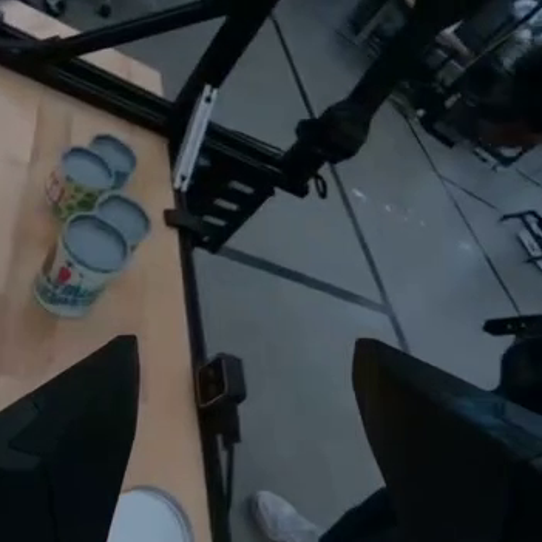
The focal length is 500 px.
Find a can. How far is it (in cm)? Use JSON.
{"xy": [85, 263], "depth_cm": 43.2}
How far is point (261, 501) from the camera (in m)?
1.390
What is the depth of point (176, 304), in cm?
57.9
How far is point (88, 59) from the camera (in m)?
0.762
